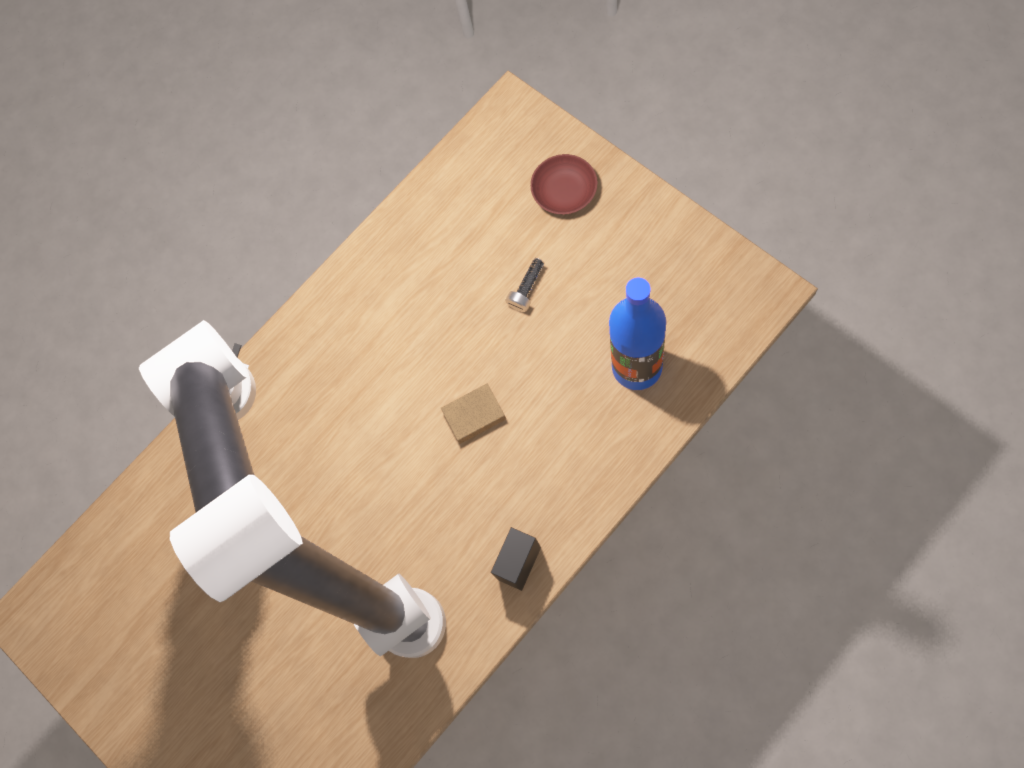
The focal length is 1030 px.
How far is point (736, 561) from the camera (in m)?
2.238
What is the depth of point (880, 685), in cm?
213.0
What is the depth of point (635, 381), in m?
1.498
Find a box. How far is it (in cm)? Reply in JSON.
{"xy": [516, 559], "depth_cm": 139.3}
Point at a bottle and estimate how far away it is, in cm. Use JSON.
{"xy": [637, 337], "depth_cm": 134.6}
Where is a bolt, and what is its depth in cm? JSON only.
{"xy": [525, 287], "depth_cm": 157.9}
